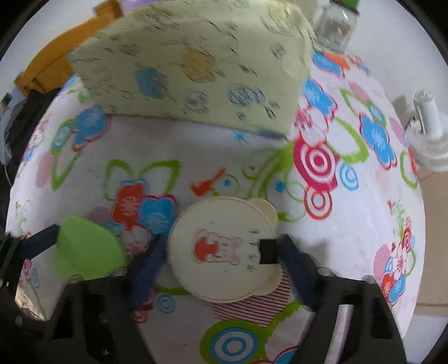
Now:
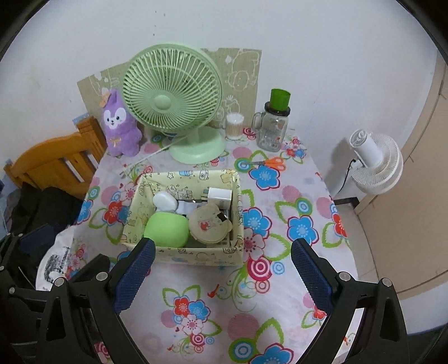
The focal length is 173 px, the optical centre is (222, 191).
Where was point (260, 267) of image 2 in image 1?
[318, 162]
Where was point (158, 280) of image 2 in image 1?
[109, 142]
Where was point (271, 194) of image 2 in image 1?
[334, 78]
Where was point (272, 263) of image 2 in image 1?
[340, 162]
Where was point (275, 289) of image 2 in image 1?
[340, 219]
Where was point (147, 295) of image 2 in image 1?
[83, 173]
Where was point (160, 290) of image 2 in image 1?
[105, 165]
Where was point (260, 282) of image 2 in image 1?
[315, 192]
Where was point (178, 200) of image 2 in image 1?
hidden
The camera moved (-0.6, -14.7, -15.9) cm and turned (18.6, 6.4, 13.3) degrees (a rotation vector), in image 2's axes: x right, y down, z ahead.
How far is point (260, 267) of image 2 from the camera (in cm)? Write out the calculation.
Match in image 1: (318, 162)
Lens distortion: too large to triangulate
Depth ~ 31.1 cm
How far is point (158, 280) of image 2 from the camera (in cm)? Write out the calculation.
Match in image 1: (109, 142)
Lens distortion: too large to triangulate
Depth ~ 29.2 cm
